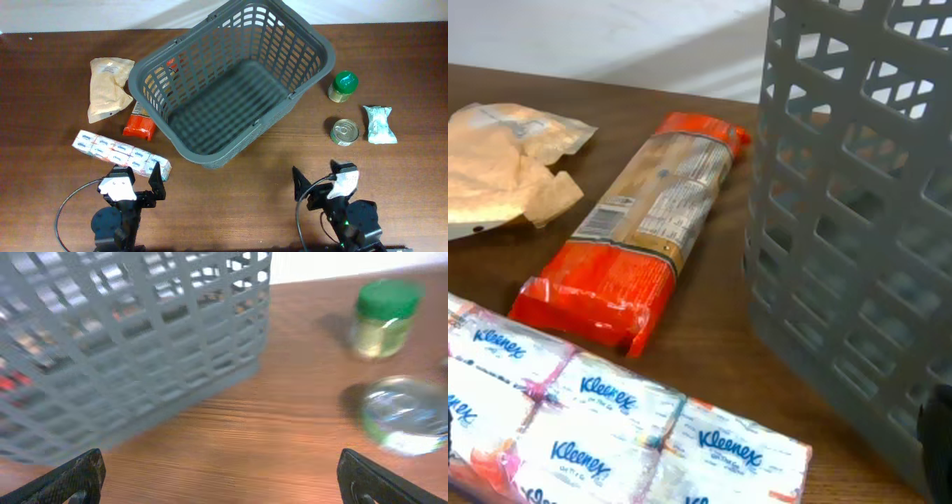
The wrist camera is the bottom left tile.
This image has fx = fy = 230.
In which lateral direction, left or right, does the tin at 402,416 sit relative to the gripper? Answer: Pretty sure it's right.
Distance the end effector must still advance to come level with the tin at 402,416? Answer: 4.3 inches ahead.
